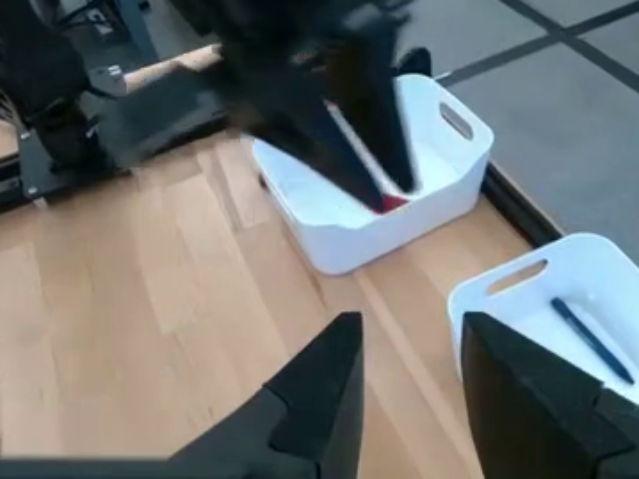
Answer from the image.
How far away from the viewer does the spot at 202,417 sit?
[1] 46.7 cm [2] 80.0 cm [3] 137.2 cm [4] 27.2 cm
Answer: [1] 46.7 cm
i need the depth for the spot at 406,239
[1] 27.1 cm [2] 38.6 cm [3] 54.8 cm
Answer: [3] 54.8 cm
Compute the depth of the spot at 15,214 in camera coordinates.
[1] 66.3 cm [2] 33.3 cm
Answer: [1] 66.3 cm
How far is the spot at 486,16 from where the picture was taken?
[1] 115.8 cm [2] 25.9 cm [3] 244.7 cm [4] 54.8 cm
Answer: [3] 244.7 cm
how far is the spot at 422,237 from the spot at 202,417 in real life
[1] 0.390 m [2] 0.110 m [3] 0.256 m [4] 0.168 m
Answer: [3] 0.256 m
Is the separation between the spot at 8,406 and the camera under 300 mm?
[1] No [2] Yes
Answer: [1] No
